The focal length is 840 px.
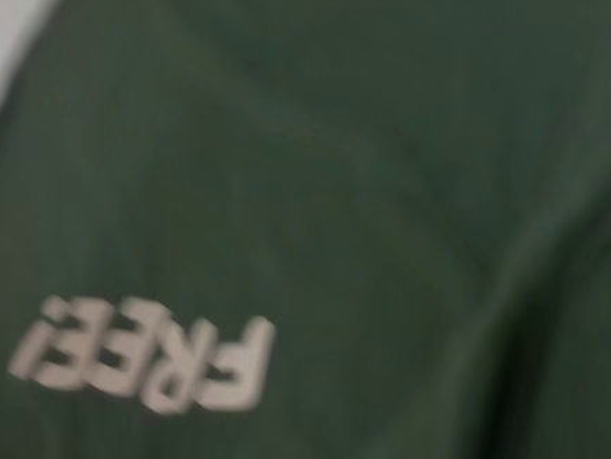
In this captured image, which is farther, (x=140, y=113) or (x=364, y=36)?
(x=140, y=113)

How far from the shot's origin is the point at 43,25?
72.0cm

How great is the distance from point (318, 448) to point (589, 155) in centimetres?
17.4

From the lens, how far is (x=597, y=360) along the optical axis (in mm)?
314

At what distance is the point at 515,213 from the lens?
1.213 ft

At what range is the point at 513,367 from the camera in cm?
32.9

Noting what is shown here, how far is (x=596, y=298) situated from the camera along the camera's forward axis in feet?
1.071

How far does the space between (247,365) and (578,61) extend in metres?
0.214

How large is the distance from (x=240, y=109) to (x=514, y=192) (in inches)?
8.02

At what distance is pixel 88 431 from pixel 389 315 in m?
0.175

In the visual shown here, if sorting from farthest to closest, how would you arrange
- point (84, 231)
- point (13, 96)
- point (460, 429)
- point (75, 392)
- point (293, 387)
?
1. point (13, 96)
2. point (84, 231)
3. point (75, 392)
4. point (293, 387)
5. point (460, 429)

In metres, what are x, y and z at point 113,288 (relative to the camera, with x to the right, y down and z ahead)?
(-0.110, 0.034, 0.491)

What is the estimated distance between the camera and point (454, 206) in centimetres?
39.1

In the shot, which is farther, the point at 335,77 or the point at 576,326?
the point at 335,77

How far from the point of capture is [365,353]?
372mm

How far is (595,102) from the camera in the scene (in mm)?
382

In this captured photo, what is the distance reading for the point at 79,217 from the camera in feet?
1.788

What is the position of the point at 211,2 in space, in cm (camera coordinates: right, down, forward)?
(-6.5, -15.8, 60.4)

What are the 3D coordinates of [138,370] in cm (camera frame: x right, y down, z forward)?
(-8.7, 7.4, 44.4)

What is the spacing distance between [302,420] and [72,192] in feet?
0.873

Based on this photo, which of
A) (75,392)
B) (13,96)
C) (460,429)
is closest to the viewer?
(460,429)

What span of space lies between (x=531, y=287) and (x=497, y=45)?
15.3 centimetres

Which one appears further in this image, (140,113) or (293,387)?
(140,113)
